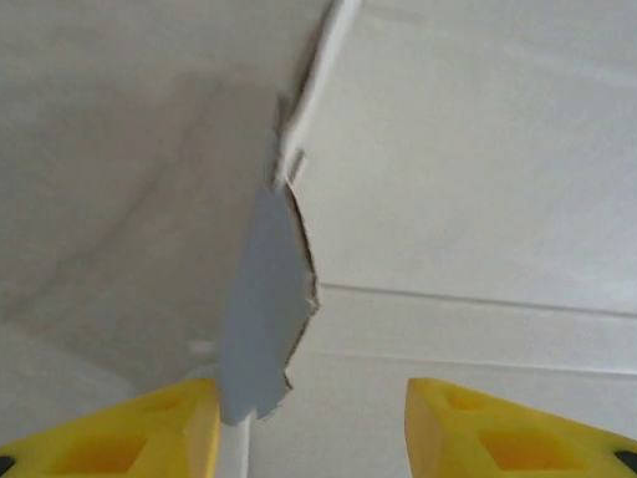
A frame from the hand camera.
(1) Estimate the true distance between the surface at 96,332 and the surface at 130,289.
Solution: 0.020 meters.
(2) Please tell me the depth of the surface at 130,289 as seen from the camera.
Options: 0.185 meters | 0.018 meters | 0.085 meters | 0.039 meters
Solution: 0.185 meters
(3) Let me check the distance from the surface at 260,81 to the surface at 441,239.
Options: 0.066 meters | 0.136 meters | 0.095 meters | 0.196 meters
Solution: 0.136 meters
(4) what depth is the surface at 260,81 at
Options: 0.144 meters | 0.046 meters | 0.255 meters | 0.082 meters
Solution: 0.255 meters
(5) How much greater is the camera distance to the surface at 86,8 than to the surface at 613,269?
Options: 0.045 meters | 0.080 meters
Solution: 0.045 meters
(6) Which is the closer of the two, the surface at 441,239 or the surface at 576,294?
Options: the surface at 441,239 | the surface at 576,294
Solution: the surface at 441,239
